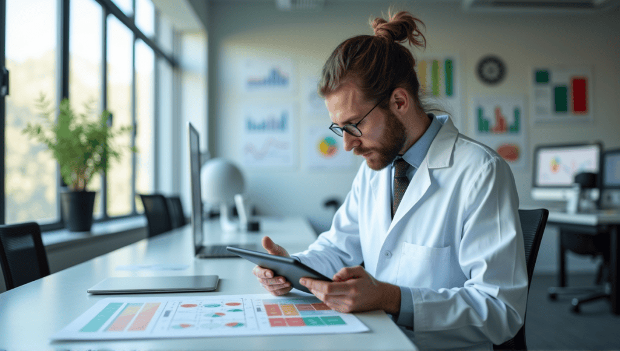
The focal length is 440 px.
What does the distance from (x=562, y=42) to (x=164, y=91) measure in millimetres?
4174

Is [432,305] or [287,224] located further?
[287,224]

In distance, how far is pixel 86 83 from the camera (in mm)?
2766

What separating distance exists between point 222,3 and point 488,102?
296cm

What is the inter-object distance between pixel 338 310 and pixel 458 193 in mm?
438

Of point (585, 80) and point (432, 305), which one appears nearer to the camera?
point (432, 305)

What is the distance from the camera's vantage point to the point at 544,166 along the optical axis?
4.11 m

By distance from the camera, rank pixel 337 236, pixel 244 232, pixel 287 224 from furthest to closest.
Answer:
1. pixel 287 224
2. pixel 244 232
3. pixel 337 236

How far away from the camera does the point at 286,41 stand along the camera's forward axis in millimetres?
4520

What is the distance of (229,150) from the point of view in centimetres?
454

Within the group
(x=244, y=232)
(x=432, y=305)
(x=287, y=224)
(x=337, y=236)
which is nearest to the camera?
(x=432, y=305)

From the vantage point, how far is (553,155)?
402cm

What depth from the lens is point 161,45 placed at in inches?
168

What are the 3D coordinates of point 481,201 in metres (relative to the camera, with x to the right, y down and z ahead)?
(0.39, 0.06, 1.00)

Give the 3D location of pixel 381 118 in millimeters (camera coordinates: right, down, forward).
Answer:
(195, -157, 1206)

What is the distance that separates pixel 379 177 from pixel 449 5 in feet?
12.8

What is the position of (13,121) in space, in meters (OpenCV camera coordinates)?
(-1.38, -0.25, 2.04)

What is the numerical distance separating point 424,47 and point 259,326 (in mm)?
928

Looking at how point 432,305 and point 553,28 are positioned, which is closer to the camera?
point 432,305

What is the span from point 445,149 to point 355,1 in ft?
12.5

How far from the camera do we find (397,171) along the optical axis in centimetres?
128

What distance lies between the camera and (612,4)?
4367 millimetres

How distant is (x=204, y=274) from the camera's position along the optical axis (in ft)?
4.31
